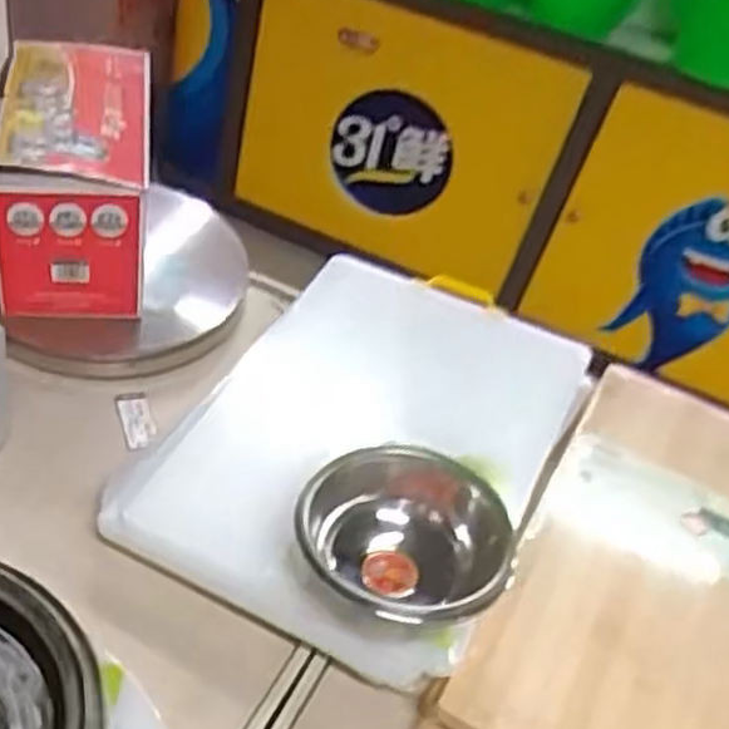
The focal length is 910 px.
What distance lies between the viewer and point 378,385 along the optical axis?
1172 millimetres

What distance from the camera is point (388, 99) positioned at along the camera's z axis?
7.556 feet

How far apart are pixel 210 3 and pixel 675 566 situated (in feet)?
6.179

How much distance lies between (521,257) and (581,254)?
0.184 m

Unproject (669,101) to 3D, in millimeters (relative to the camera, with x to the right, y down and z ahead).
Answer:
(571, -491, 2079)

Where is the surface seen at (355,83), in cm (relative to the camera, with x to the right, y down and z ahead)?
(-4.3, -62.9, 229.9)

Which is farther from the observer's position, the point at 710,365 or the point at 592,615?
the point at 710,365

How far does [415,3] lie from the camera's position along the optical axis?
7.006 feet

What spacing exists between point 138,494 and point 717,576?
58.3cm

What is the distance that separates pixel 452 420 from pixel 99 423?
42.7 cm

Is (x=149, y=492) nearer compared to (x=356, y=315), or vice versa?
(x=149, y=492)

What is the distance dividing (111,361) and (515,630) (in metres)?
0.568

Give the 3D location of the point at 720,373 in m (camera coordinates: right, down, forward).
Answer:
(0.774, 0.045, 2.284)

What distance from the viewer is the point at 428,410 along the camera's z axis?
1164 millimetres

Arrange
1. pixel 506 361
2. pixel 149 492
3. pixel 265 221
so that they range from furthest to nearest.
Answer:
pixel 265 221
pixel 506 361
pixel 149 492

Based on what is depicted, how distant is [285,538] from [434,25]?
5.138 feet

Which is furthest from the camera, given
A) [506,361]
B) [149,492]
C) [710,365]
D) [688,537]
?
[710,365]

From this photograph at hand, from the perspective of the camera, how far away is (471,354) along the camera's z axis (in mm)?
1170

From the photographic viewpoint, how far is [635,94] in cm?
209.5

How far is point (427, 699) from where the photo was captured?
0.823 meters

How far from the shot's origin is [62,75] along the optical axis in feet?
3.658

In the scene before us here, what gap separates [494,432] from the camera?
1.148m
